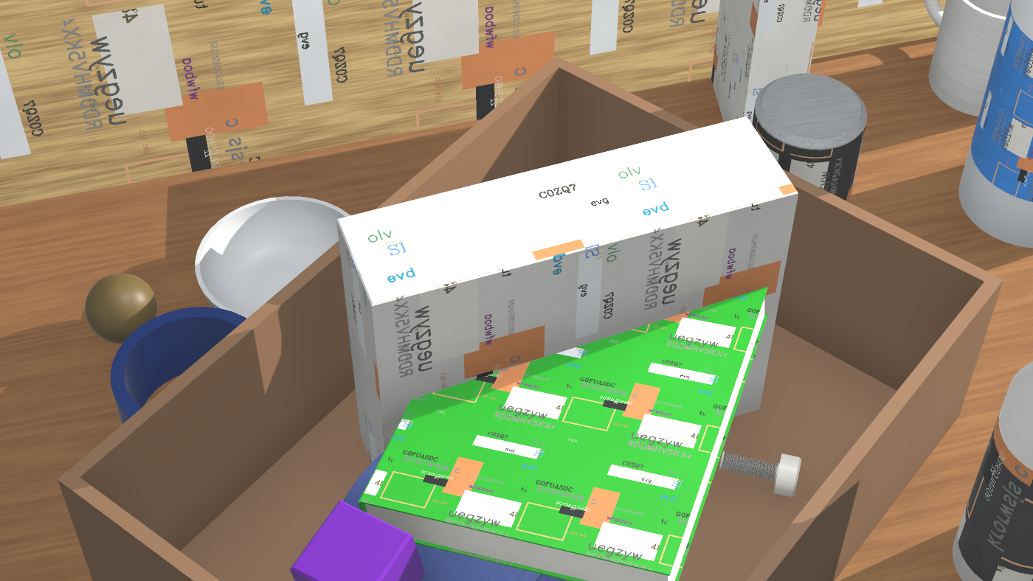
What is the distance between the camera and the book @ [576, 450] in millimetres? Digits only.
822
Find how much deeper the ball @ [119, 306] is than pixel [665, 420] in this image. (in millimetres) Digits only.
154
Please verify whether the lens is less than 600 mm from the bolt @ [777, 472].
No.
Please report the distance between the lens and the box @ [560, 263]. (in millimetres) Digits only.
819
How much larger is the depth of pixel [1014, 369] than that of pixel [465, 486] in millimetres? Digits only.
192
At what distance from the camera does pixel [548, 153] appear in millimetres? Digits only.
1050
How far from the camera would you say pixel [843, 162] is in millimetres? Digits only.
976
